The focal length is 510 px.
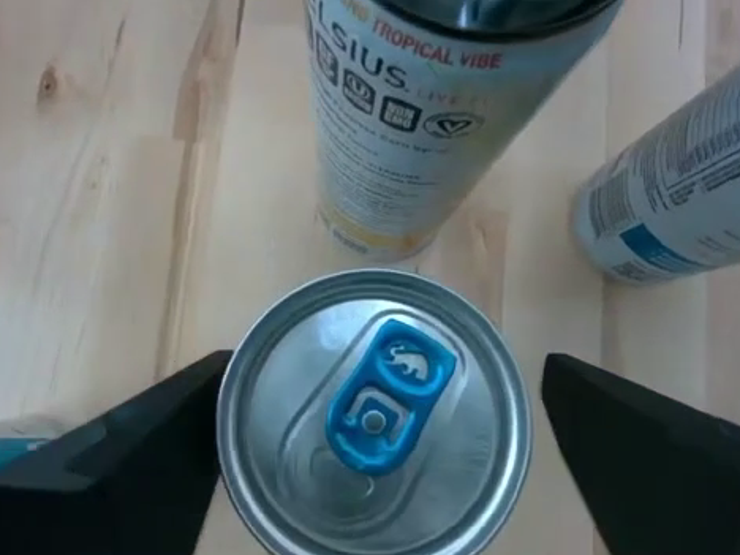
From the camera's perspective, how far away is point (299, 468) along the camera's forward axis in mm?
81

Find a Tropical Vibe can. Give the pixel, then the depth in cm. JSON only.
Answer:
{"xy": [427, 106], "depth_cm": 8.9}

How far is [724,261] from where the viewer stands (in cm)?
17.4

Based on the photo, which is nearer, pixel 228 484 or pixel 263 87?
pixel 228 484

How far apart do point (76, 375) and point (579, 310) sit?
216 mm

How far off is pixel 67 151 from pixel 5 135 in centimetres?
2.9

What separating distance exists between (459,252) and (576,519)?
0.395 ft

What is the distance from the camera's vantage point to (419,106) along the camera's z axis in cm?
8.9

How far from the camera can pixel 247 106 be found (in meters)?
0.23

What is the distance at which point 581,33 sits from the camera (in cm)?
7.6

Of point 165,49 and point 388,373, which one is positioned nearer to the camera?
point 388,373

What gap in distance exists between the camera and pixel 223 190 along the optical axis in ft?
0.74

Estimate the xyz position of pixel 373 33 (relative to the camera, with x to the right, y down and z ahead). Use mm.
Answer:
(0, -36, 77)

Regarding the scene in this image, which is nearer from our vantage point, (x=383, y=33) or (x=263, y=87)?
(x=383, y=33)

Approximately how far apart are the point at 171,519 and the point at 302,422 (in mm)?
24

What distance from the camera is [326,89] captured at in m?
0.10

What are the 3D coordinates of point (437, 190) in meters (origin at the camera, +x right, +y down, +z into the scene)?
(0.017, -0.022, 0.131)

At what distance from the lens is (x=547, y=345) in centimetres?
22.3
